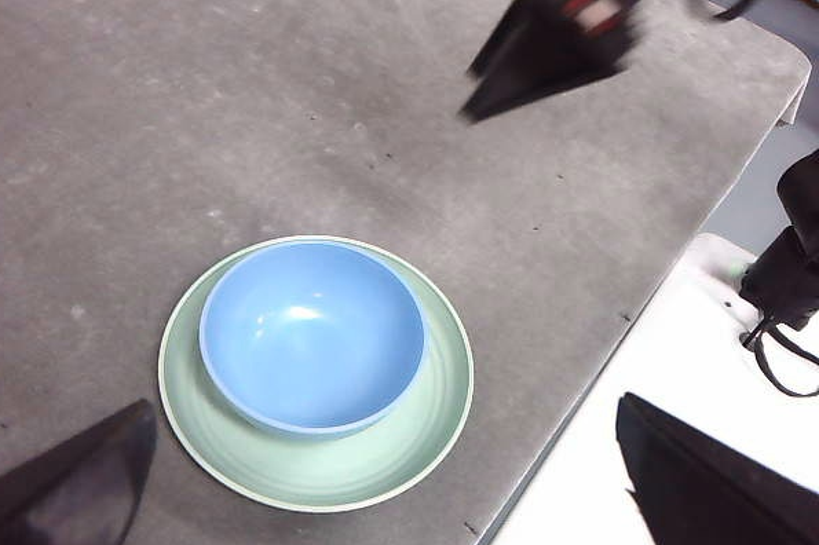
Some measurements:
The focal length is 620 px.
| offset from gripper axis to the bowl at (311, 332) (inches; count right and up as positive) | -2, -5 |
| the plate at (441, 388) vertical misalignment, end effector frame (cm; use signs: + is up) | -16 |
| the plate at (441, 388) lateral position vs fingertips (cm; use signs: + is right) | +3 |
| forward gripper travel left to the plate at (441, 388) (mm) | 259 |
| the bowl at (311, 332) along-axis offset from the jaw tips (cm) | 29 |
